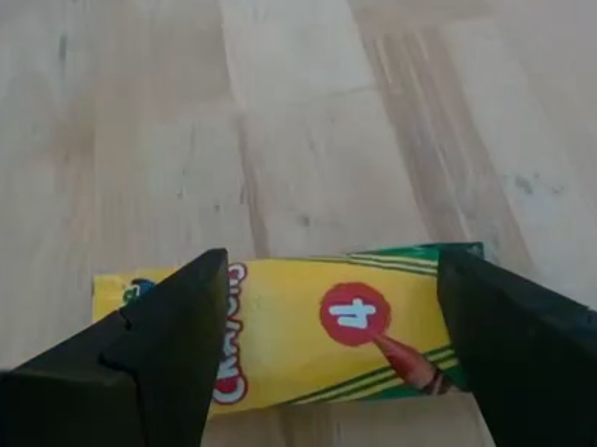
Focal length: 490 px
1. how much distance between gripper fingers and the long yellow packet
Distance is 1.6 centimeters.
